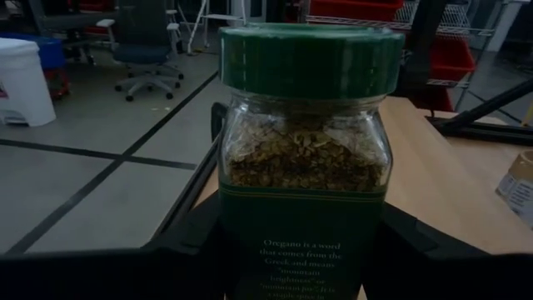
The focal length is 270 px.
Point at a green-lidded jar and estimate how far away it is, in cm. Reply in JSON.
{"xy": [310, 74], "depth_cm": 5.7}
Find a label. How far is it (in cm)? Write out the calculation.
Location: (301, 232)
Opposite edges: (230, 241), (370, 248)
Span in pixels = √((370 - 230)² + (248 - 241)²) = 140 px
Physical span ≈ 3.9 cm
Depth = focal length × physical span / span in pixels = 270 × 3.9 / 140 = 7.5 cm
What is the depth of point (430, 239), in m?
0.064
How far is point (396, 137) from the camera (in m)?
0.285
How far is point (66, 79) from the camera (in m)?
2.716
